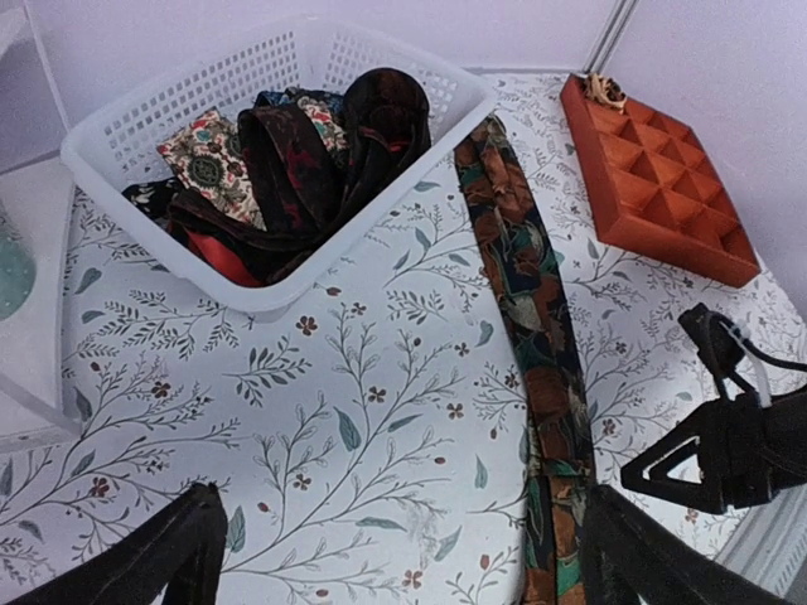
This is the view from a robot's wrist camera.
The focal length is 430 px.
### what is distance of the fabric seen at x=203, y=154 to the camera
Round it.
34 cm

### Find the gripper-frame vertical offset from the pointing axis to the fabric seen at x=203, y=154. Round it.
up by 5 cm

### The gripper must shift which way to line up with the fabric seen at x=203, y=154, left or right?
left

